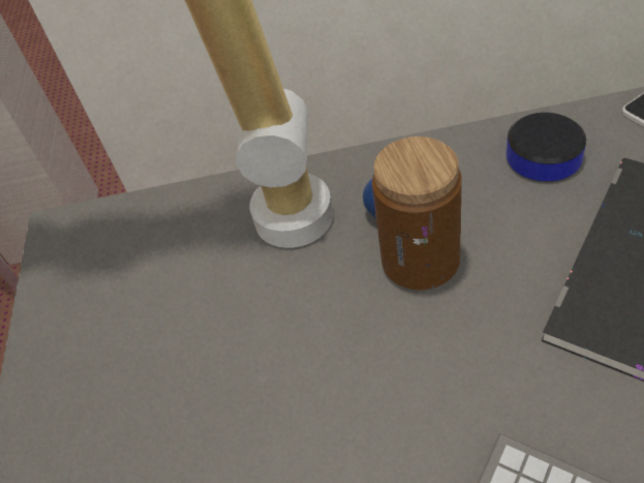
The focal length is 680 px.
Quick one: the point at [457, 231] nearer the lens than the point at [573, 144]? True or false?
true
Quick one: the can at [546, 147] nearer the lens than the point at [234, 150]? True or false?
true
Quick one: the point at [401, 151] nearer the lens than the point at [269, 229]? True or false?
true
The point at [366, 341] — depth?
632 mm
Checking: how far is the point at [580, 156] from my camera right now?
713 mm
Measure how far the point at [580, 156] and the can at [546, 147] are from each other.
38 mm
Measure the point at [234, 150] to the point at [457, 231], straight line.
707 mm
